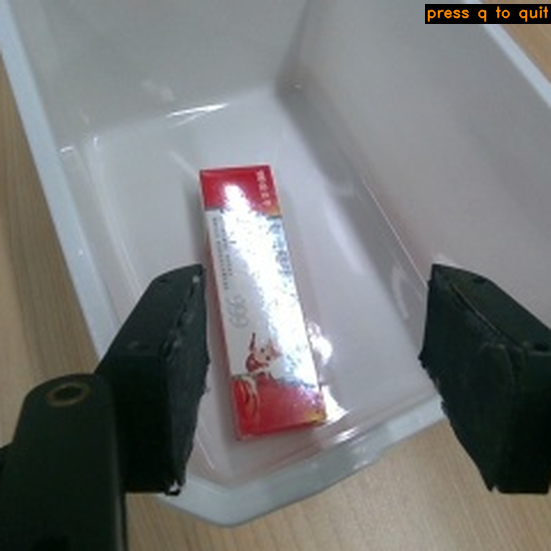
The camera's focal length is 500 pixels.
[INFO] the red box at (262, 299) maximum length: 143 mm
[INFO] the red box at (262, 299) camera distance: 249 mm
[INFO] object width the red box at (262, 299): 40 mm
